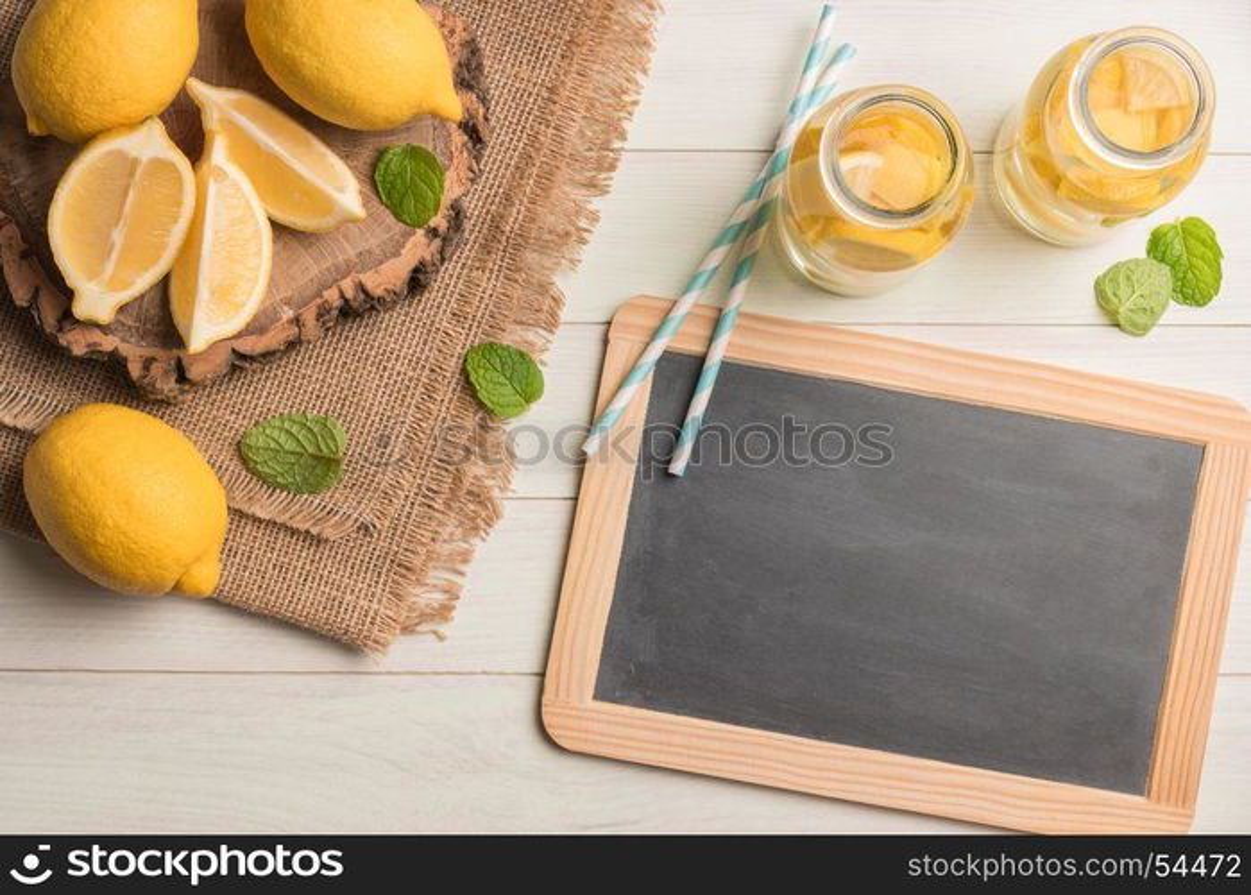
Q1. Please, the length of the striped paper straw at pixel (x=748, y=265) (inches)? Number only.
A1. 7.7

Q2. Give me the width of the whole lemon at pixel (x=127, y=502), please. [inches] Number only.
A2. 2.6

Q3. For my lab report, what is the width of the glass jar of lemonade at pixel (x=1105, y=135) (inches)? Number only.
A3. 2.9

